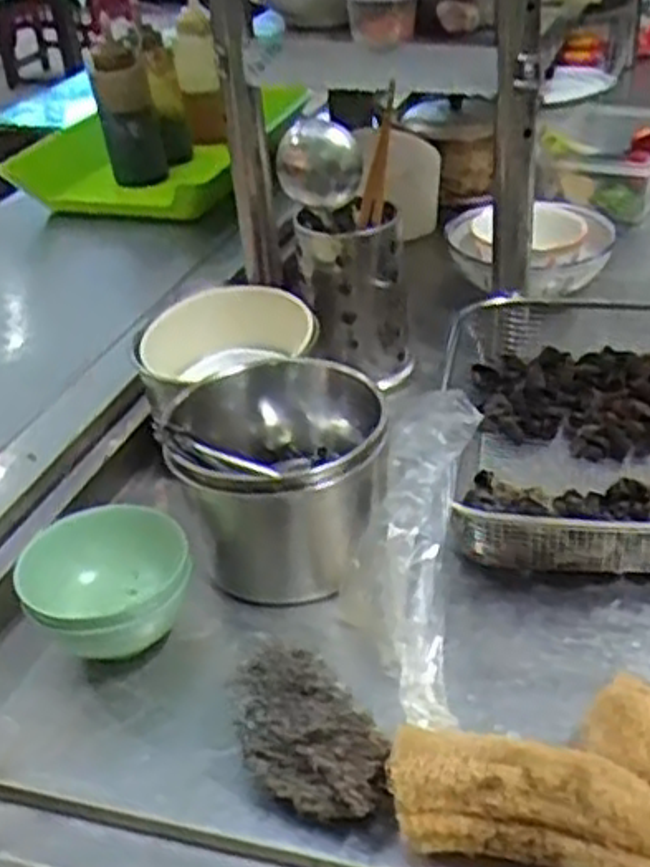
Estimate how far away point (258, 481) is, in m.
0.673
